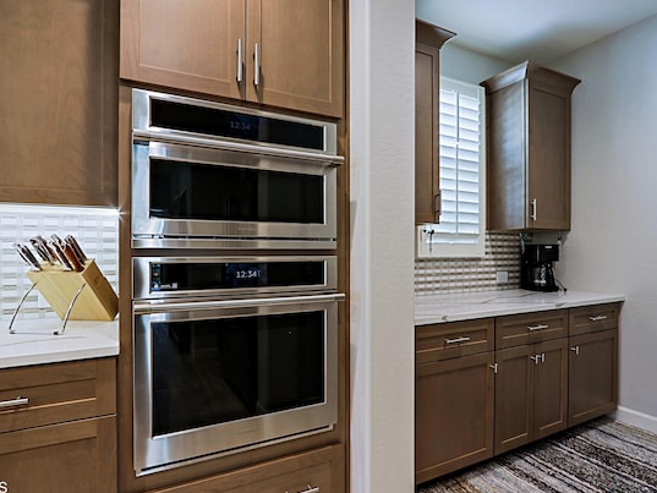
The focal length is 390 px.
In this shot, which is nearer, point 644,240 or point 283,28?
point 283,28

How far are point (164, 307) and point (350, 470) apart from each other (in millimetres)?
1087

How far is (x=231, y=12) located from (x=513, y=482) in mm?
2597

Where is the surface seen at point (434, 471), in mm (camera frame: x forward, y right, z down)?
(1992, 534, 1137)

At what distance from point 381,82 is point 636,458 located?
261cm

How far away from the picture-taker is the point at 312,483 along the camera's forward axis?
161 cm

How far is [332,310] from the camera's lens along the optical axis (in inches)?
64.8

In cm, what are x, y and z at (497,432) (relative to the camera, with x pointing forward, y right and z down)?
(221, 94, 104)

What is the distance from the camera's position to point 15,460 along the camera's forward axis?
112 cm

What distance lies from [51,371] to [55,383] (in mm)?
41

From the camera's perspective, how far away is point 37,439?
1.15 meters

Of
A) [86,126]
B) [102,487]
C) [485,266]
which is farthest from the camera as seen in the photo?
[485,266]

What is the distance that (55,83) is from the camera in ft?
4.60

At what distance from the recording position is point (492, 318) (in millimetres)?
2204

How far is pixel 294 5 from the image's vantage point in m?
1.58

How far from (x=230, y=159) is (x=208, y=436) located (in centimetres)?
101

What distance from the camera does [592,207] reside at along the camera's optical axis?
304 cm

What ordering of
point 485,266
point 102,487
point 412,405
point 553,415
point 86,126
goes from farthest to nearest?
point 485,266 > point 553,415 > point 412,405 > point 86,126 > point 102,487

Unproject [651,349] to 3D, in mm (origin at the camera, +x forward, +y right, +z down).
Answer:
(2734, 2174, 695)

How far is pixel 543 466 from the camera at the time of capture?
227 centimetres

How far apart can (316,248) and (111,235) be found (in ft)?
3.32

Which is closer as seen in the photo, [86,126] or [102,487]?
[102,487]

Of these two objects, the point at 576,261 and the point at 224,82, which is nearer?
the point at 224,82
